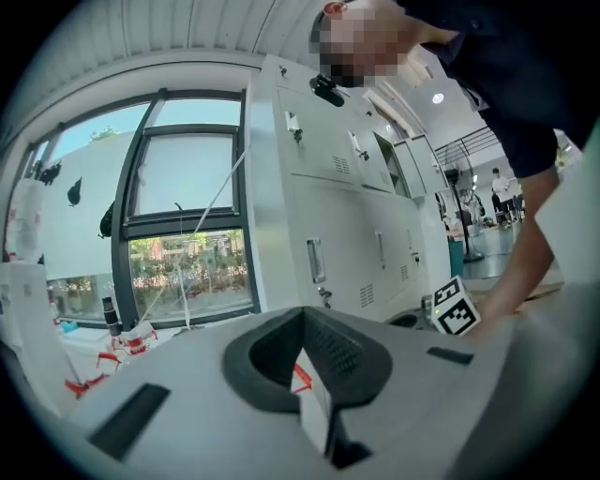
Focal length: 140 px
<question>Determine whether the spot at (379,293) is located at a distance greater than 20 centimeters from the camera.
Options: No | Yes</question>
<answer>Yes</answer>
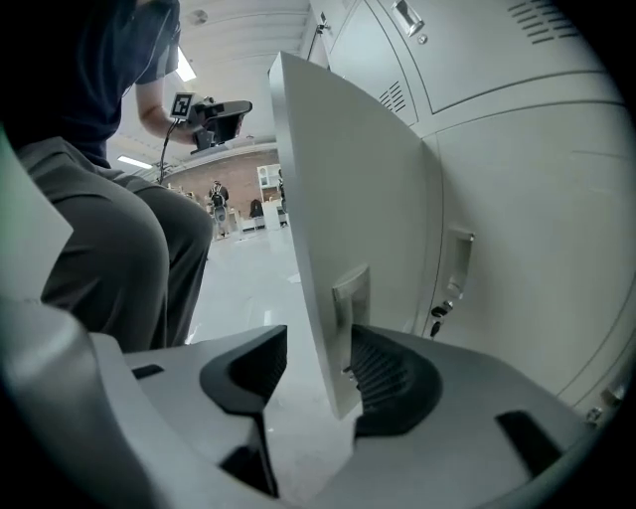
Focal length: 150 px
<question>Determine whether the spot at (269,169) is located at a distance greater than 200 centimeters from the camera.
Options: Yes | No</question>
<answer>Yes</answer>
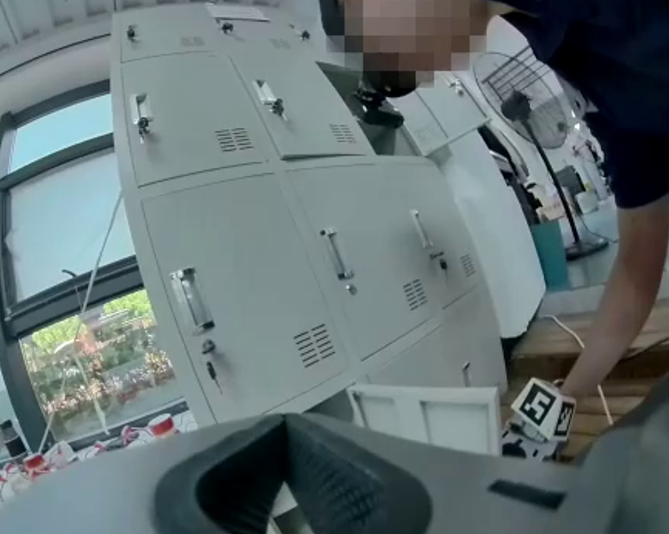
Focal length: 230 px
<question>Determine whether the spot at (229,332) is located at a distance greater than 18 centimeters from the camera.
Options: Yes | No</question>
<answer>Yes</answer>
